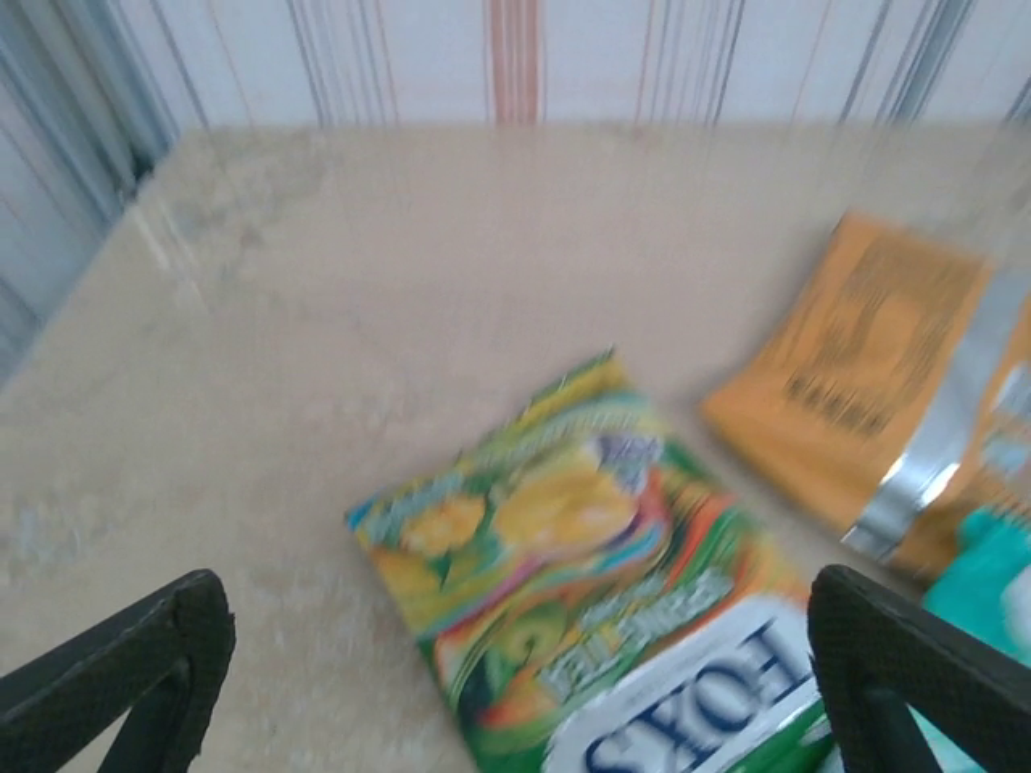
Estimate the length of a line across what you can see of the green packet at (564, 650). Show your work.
Real span ≈ 12.4 cm
Edge pixels: (456, 719), (758, 528)
Span in pixels = √((758 - 456)² + (719 - 528)²) = 357 px
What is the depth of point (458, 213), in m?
0.382
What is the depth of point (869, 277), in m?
0.286
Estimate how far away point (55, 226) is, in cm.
41.0
